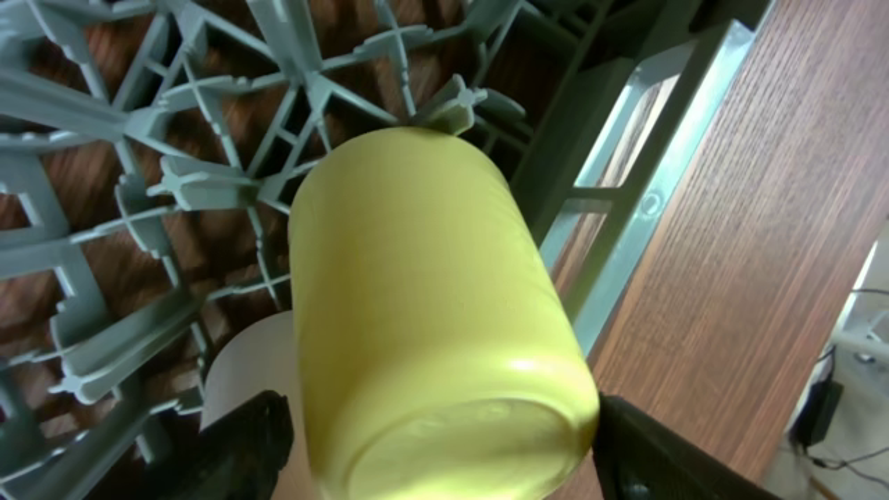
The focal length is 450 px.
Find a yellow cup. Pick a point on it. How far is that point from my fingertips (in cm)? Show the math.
Where the fingertips would meet: at (439, 414), depth: about 9.5 cm
Yellow cup: at (452, 402), depth: about 7.6 cm
Forward = object depth - fingertip depth = 7.6 - 9.5 = -1.9 cm
Right of the fingertips: about 0.2 cm
Down from the fingertips: about -0.9 cm
Distance = sqrt(forward^2 + right^2 + down^2) = sqrt((-1.9)^2 + 0.2^2 + (-0.9)^2) = 2.1 cm
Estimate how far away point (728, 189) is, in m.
0.248
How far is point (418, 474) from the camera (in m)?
0.084
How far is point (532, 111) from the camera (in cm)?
21.5
